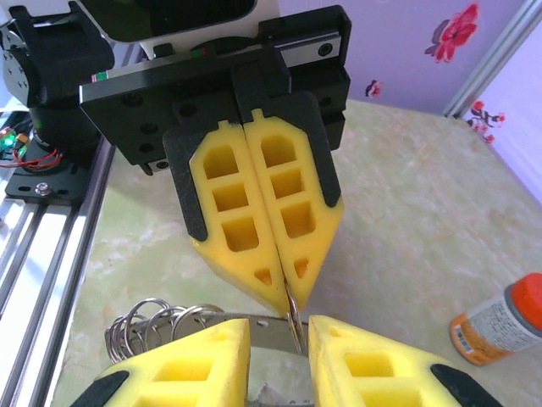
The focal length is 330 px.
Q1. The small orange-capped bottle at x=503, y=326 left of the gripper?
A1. No.

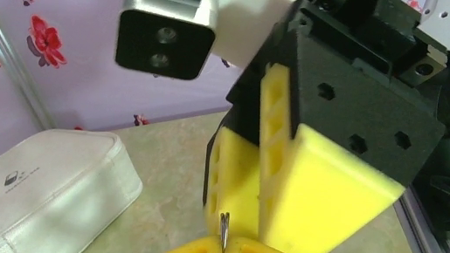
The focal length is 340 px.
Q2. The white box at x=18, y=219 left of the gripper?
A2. Yes.

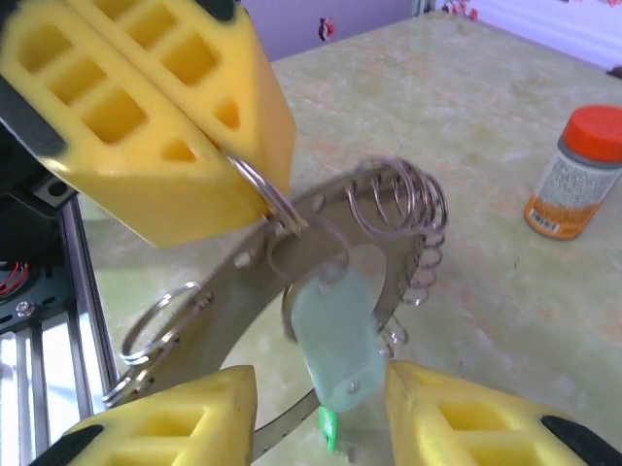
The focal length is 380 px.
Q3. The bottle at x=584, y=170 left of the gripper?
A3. No.

